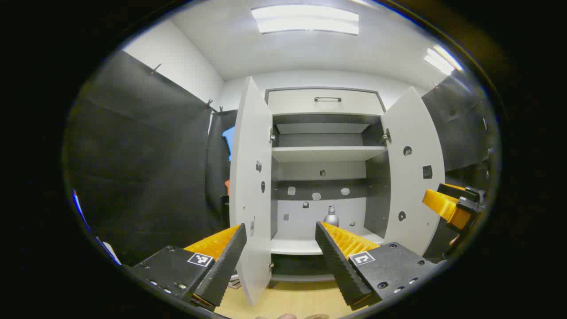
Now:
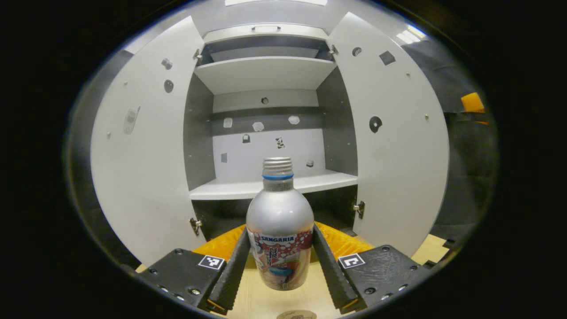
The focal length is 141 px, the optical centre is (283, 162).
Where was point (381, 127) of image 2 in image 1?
[404, 219]
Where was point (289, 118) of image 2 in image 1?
[342, 190]
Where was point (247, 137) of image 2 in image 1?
[306, 204]
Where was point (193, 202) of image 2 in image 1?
[271, 254]
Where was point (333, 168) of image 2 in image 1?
[369, 228]
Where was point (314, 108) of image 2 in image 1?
[362, 180]
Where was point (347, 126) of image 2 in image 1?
[385, 204]
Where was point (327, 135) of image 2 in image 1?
[369, 202]
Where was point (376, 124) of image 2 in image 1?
[402, 216]
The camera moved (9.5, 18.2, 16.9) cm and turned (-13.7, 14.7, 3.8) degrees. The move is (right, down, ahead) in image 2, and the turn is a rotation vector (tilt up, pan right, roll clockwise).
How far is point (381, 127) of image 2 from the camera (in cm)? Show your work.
Same point in image 1: (404, 219)
Lens distortion: too large to triangulate
Estimated depth: about 23.9 cm
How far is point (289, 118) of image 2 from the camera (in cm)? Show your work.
Same point in image 1: (342, 190)
Lens distortion: too large to triangulate
Estimated depth: about 57.4 cm
